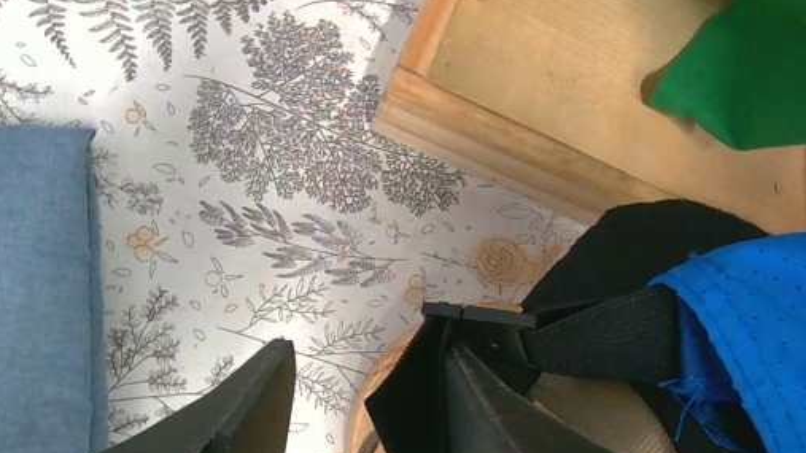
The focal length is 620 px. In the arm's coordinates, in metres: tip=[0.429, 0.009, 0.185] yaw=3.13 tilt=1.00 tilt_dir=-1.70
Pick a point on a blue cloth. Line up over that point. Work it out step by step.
Blue cloth: pixel (782, 310)
Where the gripper would land: (311, 351)
Error right in the picture ≈ 0.065 m
Error up in the picture ≈ 0.009 m
Picture right, in the arm's axes = (cos(yaw), sin(yaw)) = (cos(3.13), sin(3.13)) = (-1.000, 0.012)
Picture up, in the arm's axes = (-sin(yaw), cos(yaw)) = (-0.012, -1.000)
Move = error right × picture right + error up × picture up = 0.065 × (-1.000, 0.012) + 0.009 × (-0.012, -1.000) = (-0.065, -0.008) m
Target = tip + move = (0.429, 0.009) + (-0.065, -0.008) = (0.364, 0.001) m
Length of the move = √((-0.065)² + (-0.008)²) = 0.065 m
Lined up already (within 0.02 m)? 0.065 ≥ 0.02, so no
